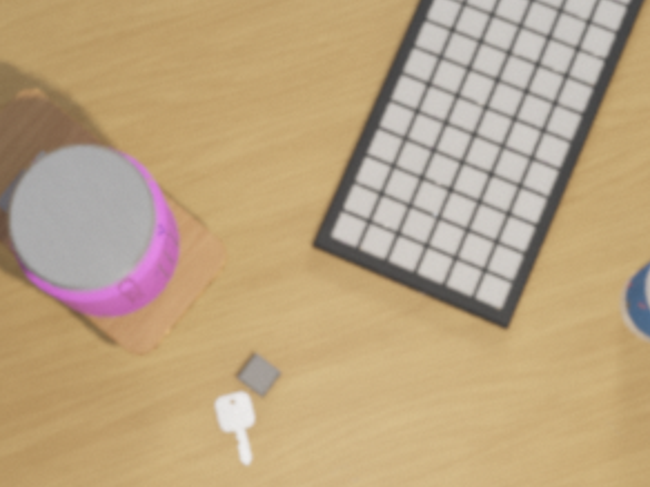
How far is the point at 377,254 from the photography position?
0.88 m

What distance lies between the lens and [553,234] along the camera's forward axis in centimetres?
89.6

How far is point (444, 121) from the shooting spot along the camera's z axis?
0.89m

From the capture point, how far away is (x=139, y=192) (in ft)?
2.35

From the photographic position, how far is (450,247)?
877mm

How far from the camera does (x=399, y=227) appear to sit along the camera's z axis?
88.2cm

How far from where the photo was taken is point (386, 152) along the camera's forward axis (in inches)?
34.89
